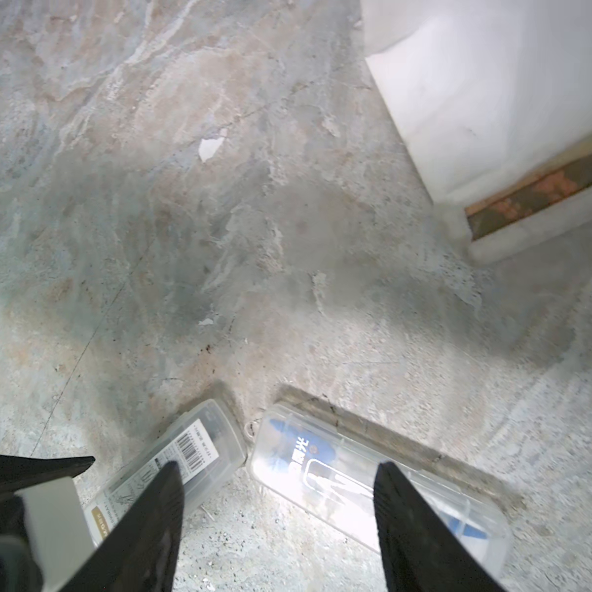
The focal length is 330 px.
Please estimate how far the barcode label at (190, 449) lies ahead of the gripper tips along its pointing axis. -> 7.5 centimeters or so.
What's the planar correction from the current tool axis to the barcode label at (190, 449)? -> It's 4.9 centimeters left and 7.9 centimeters down in the gripper's frame.
